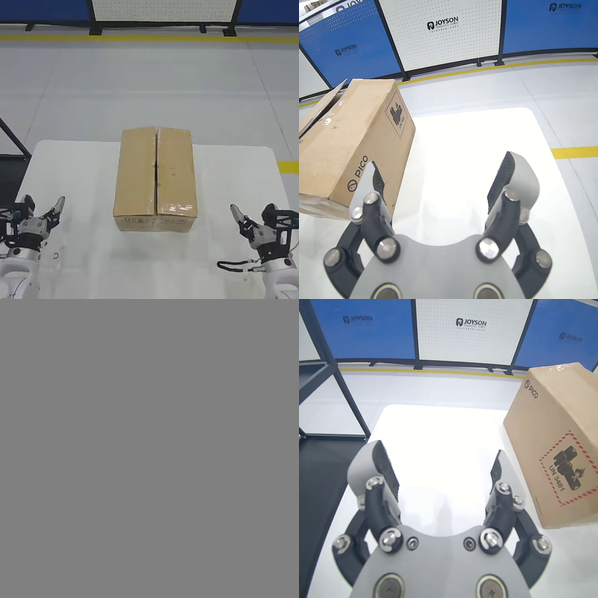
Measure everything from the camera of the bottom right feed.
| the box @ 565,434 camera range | 22.0 centimetres. |
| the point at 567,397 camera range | 24.2 centimetres. |
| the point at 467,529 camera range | 24.8 centimetres. |
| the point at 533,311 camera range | 165.9 centimetres. |
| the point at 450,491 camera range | 29.0 centimetres. |
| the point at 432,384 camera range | 186.3 centimetres. |
